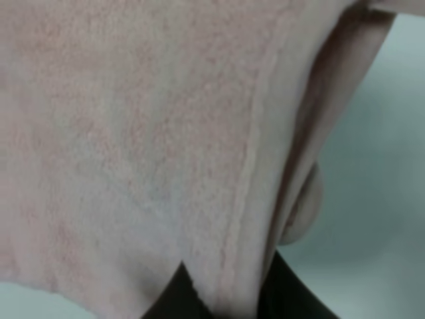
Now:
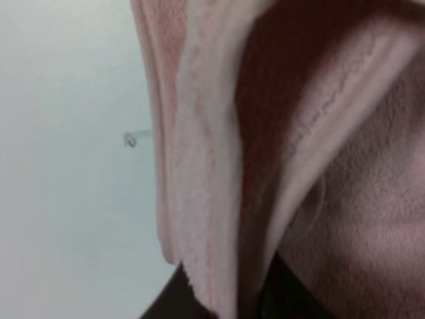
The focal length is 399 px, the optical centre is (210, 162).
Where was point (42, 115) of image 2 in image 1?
out of view
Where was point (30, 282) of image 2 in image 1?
out of view
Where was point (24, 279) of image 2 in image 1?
out of view
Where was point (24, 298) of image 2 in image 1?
out of view
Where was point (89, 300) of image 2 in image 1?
out of view
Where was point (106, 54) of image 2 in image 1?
out of view
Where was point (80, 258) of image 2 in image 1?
out of view
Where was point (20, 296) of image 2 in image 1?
out of view
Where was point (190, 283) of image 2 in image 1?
on the gripper
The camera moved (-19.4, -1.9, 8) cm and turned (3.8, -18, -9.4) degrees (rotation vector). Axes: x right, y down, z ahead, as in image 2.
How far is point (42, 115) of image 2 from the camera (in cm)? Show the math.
Same point in image 1: out of view, so can't triangulate
Depth by eye ~ 20.2 cm
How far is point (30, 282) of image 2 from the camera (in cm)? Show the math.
Same point in image 1: out of view, so can't triangulate
Depth by eye ~ 22.8 cm
